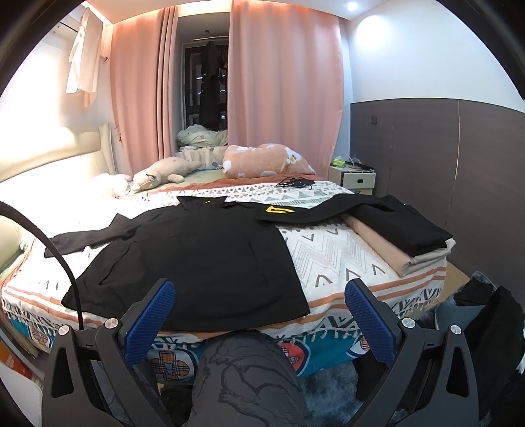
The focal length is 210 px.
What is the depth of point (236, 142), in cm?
182.4
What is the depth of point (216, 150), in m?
1.914
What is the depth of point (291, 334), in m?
0.337
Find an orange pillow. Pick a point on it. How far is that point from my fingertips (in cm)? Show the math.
Where the fingertips would meet: pixel (262, 284), depth ≈ 12.9 cm
Orange pillow: pixel (268, 159), depth ≈ 141.4 cm
Ahead = object depth - fingertip depth = 141.4 - 12.9 = 128.5 cm
Right of the fingertips ≈ 5.8 cm
Down from the fingertips ≈ -50.5 cm
Straight-line distance = sqrt(ahead^2 + right^2 + down^2) = sqrt(128.5^2 + 5.8^2 + (-50.5)^2) = 138.2 cm
